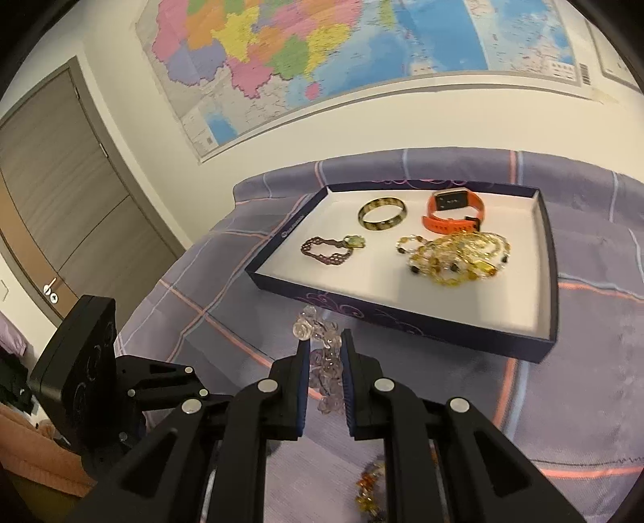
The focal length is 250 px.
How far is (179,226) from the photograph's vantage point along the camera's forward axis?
50.54 inches

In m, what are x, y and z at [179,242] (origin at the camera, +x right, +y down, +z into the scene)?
(-0.882, -0.223, 1.315)

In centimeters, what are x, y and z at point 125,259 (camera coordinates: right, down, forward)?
(-109.7, -10.6, 104.4)

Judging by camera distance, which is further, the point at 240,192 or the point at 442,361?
the point at 240,192

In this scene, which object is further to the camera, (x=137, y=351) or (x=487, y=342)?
(x=137, y=351)

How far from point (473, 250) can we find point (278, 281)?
7.49 inches

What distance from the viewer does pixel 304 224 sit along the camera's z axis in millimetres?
331

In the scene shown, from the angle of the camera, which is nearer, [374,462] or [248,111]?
[374,462]

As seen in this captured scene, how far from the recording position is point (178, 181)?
33.71 inches

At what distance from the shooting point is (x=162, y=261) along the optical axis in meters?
1.236

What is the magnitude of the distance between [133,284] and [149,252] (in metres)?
0.212

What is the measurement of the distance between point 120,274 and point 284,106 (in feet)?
4.141

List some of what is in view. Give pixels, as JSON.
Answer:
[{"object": "open jewelry tray", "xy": [547, 281]}]

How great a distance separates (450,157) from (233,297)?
351mm

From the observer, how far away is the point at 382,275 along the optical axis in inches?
8.97

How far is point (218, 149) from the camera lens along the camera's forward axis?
0.572m

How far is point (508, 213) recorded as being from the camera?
20.9 cm

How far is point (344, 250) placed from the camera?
0.277 m
